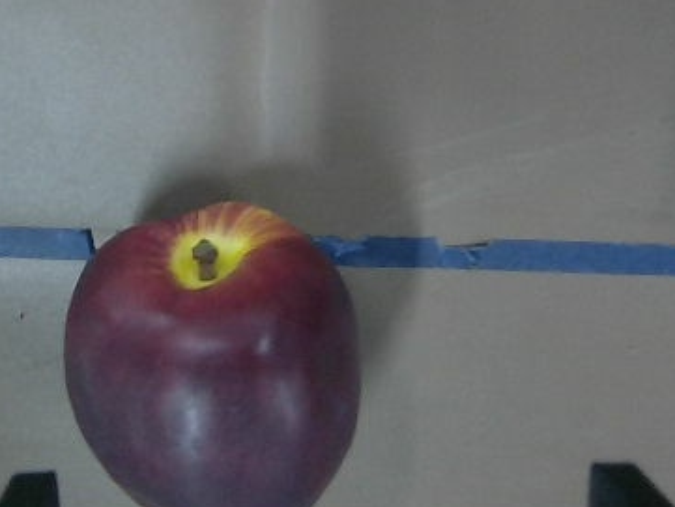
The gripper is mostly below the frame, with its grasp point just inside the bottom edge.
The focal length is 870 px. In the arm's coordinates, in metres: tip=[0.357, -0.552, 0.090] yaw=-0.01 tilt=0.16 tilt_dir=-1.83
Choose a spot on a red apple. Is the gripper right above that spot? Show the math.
Red apple: pixel (210, 343)
Where the gripper would land: (314, 384)
Gap right in the image ≈ -0.024 m
Gap up in the image ≈ 0.010 m
Image right, in the arm's axes = (cos(yaw), sin(yaw)) = (cos(-0.01), sin(-0.01)) = (1.000, -0.010)
Image up, in the arm's axes = (-sin(yaw), cos(yaw)) = (0.010, 1.000)
Move = gap right × image right + gap up × image up = -0.024 × (1.000, -0.010) + 0.010 × (0.010, 1.000) = (-0.024, 0.010) m
Goal = tip + move = (0.357, -0.552) + (-0.024, 0.010) = (0.333, -0.542) m
Distance to move = √((-0.024)² + 0.010²) = 0.026 m
Lined up (within 0.02 m)? 0.026 ≥ 0.02, so no
